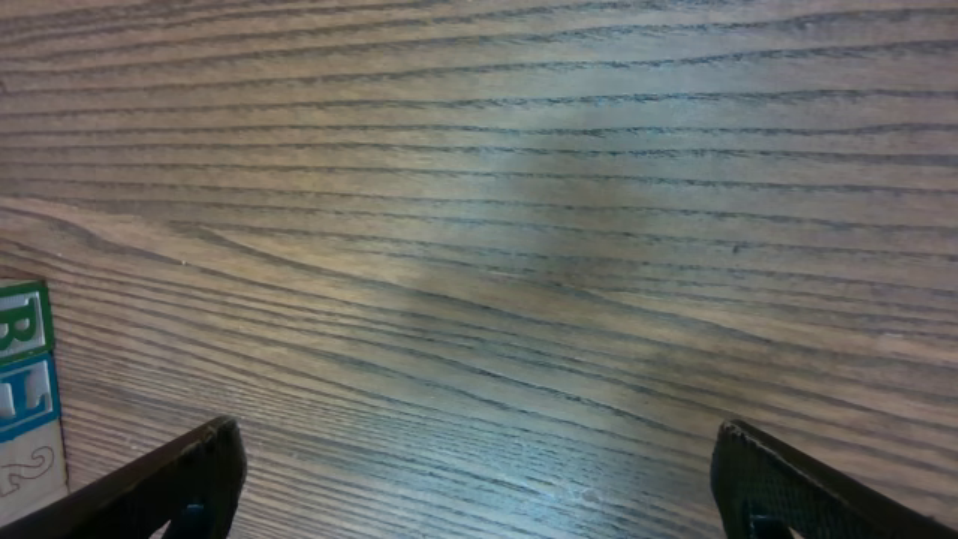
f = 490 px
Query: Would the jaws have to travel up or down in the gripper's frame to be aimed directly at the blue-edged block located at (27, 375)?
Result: down
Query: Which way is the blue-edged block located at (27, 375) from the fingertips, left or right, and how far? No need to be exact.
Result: 18 centimeters to the left
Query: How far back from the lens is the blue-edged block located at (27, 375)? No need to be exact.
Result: 20 centimeters
